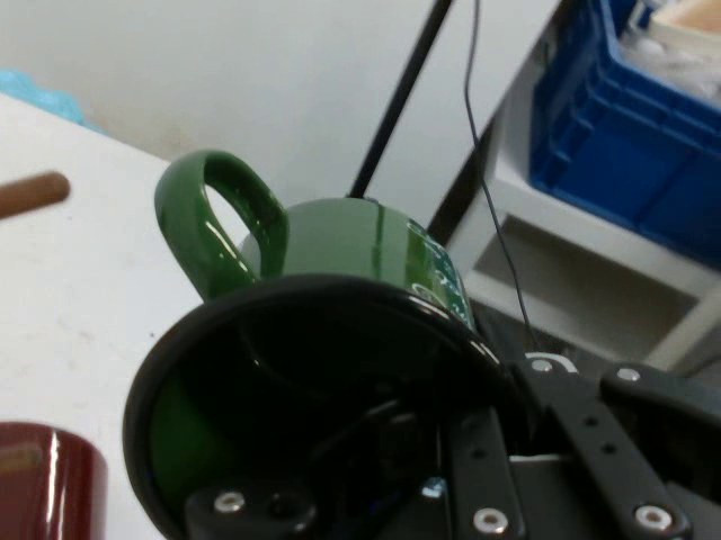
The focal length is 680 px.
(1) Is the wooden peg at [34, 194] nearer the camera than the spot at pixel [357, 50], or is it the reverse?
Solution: The wooden peg at [34, 194]
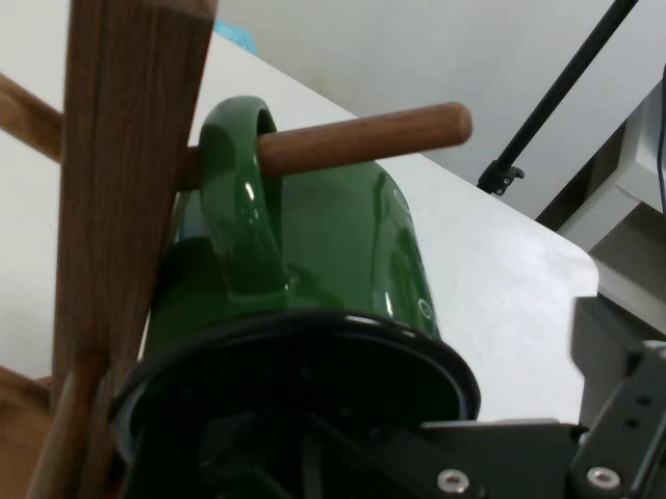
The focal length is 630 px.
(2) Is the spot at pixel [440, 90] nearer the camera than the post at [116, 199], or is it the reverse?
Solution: The post at [116, 199]
